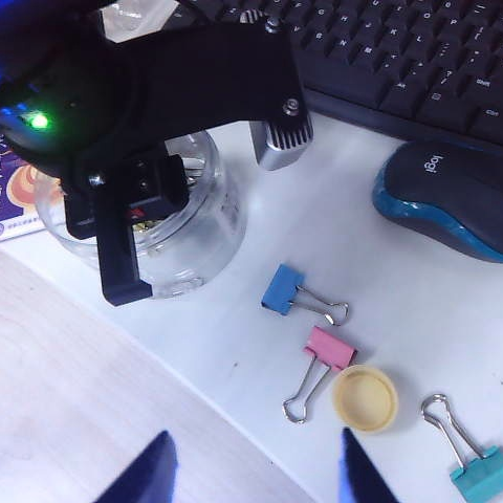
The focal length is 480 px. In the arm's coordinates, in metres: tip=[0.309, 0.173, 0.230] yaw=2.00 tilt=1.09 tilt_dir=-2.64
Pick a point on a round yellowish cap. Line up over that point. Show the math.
Round yellowish cap: at (365, 397)
Going straight down, the gripper lands at: (333, 495)
Gap right in the picture ≈ 0.018 m
Gap up in the picture ≈ 0.044 m
Picture right, in the arm's axes = (cos(yaw), sin(yaw)) = (cos(2.00), sin(2.00)) = (-0.416, 0.909)
Picture up, in the arm's axes = (-sin(yaw), cos(yaw)) = (-0.909, -0.416)
Move = gap right × picture right + gap up × picture up = 0.018 × (-0.416, 0.909) + 0.044 × (-0.909, -0.416) = (-0.047, -0.002) m
New position = tip + move = (0.309, 0.173) + (-0.047, -0.002) = (0.262, 0.171) m
Distance to move = √((-0.047)² + (-0.002)²) = 0.047 m
Lined up before the move (within 0.02 m)? 0.047 ≥ 0.02, so no
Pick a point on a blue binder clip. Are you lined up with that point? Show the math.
Blue binder clip: at (285, 285)
Going straight down, the gripper lands at: (333, 495)
Gap right in the picture ≈ -0.024 m
Gap up in the picture ≈ 0.106 m
Picture right, in the arm's axes = (cos(yaw), sin(yaw)) = (cos(2.00), sin(2.00)) = (-0.416, 0.909)
Picture up, in the arm's axes = (-sin(yaw), cos(yaw)) = (-0.909, -0.416)
Move = gap right × picture right + gap up × picture up = -0.024 × (-0.416, 0.909) + 0.106 × (-0.909, -0.416) = (-0.086, -0.066) m
New position = tip + move = (0.309, 0.173) + (-0.086, -0.066) = (0.223, 0.107) m
Distance to move = √((-0.086)² + (-0.066)²) = 0.108 m
Lined up (within 0.02 m)? 0.108 ≥ 0.02, so no
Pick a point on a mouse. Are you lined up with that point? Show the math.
Mouse: at (469, 198)
Going straight down, the gripper lands at: (333, 495)
Gap right in the picture ≈ 0.078 m
Gap up in the picture ≈ 0.136 m
Picture right, in the arm's axes = (cos(yaw), sin(yaw)) = (cos(2.00), sin(2.00)) = (-0.416, 0.909)
Picture up, in the arm's axes = (-sin(yaw), cos(yaw)) = (-0.909, -0.416)
Move = gap right × picture right + gap up × picture up = 0.078 × (-0.416, 0.909) + 0.136 × (-0.909, -0.416) = (-0.156, 0.014) m
New position = tip + move = (0.309, 0.173) + (-0.156, 0.014) = (0.153, 0.187) m
Distance to move = √((-0.156)² + 0.014²) = 0.157 m
Lined up (within 0.02 m)? 0.157 ≥ 0.02, so no
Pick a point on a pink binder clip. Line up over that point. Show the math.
Pink binder clip: at (325, 348)
Going straight down, the gripper lands at: (333, 495)
Gap right in the picture ≈ -0.002 m
Gap up in the picture ≈ 0.068 m
Picture right, in the arm's axes = (cos(yaw), sin(yaw)) = (cos(2.00), sin(2.00)) = (-0.416, 0.909)
Picture up, in the arm's axes = (-sin(yaw), cos(yaw)) = (-0.909, -0.416)
Move = gap right × picture right + gap up × picture up = -0.002 × (-0.416, 0.909) + 0.068 × (-0.909, -0.416) = (-0.061, -0.030) m
New position = tip + move = (0.309, 0.173) + (-0.061, -0.030) = (0.248, 0.143) m
Distance to move = √((-0.061)² + (-0.030)²) = 0.068 m
Lined up before the move (within 0.02 m)? 0.068 ≥ 0.02, so no
